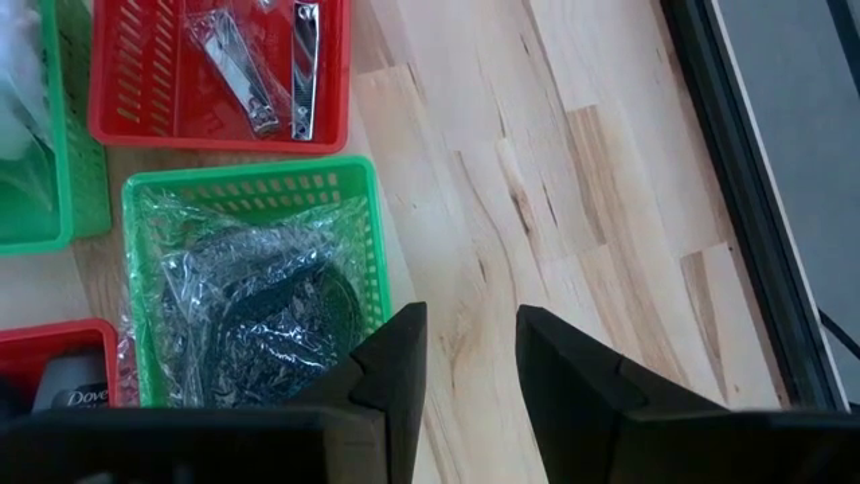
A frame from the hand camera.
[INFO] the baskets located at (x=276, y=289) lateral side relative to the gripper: Left
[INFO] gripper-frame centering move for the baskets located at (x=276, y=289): 82 millimetres to the left; 34 millimetres down
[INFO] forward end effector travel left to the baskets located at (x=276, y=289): 84 millimetres
